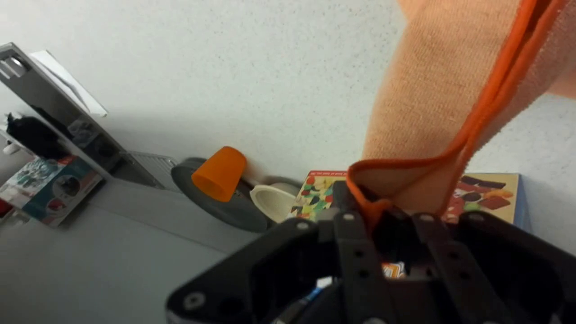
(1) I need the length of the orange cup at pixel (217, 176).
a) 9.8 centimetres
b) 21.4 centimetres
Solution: a) 9.8 centimetres
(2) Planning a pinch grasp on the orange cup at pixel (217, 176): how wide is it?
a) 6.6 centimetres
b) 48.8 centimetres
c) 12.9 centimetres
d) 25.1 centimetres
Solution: a) 6.6 centimetres
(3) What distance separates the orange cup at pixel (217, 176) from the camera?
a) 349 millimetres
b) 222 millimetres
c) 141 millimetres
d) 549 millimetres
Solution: d) 549 millimetres
